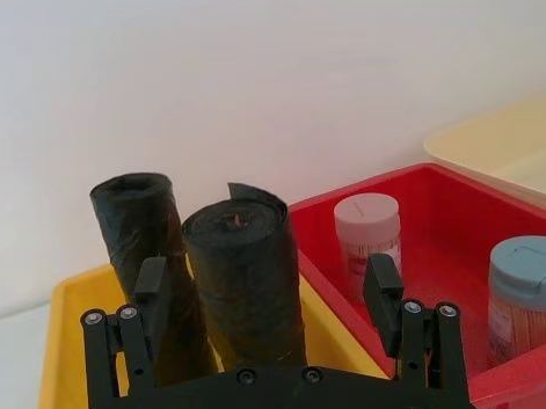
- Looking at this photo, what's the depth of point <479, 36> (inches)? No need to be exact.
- 21 inches
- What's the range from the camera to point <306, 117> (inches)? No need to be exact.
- 19 inches
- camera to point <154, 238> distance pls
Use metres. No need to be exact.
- 0.27 metres
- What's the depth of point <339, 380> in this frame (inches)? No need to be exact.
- 4 inches
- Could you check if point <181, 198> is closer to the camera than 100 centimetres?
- yes
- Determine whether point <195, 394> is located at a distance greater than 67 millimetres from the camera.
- yes
